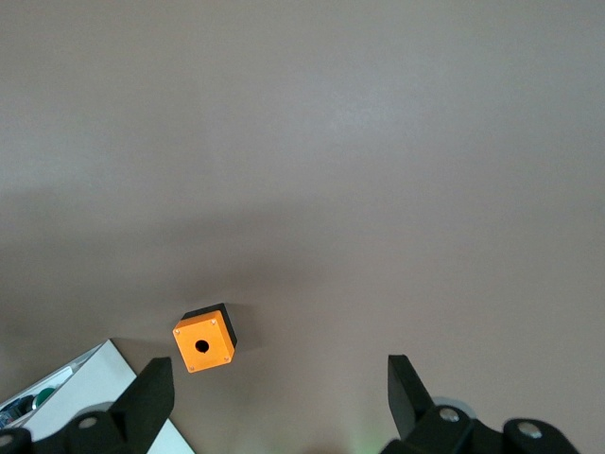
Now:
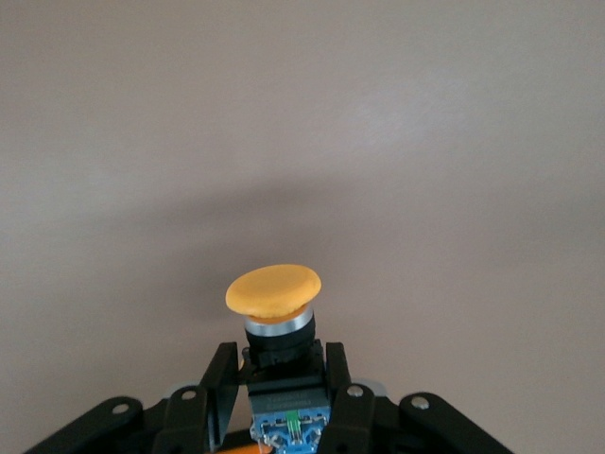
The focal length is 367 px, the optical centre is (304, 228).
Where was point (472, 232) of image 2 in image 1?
[366, 156]
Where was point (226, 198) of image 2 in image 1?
[194, 127]
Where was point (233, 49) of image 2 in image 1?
[200, 19]
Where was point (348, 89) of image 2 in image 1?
[281, 51]
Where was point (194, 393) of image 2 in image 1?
on the gripper
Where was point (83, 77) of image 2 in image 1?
[88, 32]
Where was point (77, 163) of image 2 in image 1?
[81, 97]
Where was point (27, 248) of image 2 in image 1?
[39, 163]
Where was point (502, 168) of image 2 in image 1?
[386, 111]
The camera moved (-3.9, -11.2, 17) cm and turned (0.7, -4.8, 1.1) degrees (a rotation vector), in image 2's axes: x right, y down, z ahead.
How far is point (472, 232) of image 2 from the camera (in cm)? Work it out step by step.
Match in image 1: (366, 156)
Lens distortion: small
With the camera's turn undone = (366, 156) rotated by (-0.7, 4.8, -1.1) degrees = (397, 158)
Shift in x = 397 - 472 = -75 px
Pixels from centre = 397 - 304 = 93 px
Depth = (focal length * move right - pixels from centre * move ahead) / shift = (367 * (-3.9) - 93 * 17) / (-75) = (-1431.3 - 1581) / (-75) = -3012.3 / (-75) = 40.2 cm
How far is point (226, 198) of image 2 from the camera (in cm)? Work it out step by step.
Match in image 1: (194, 127)
Lens distortion: small
With the camera's turn undone = (194, 127) rotated by (-0.7, 4.8, -1.1) degrees = (225, 136)
Shift in y = 136 - 198 = -62 px
Pixels from centre = 136 - 228 = -92 px
Depth = (focal length * move down - pixels from centre * move ahead) / shift = (367 * (-11.2) - (-92) * 17) / (-62) = (-4110.4 - (-1564)) / (-62) = -2546.4 / (-62) = 41.1 cm
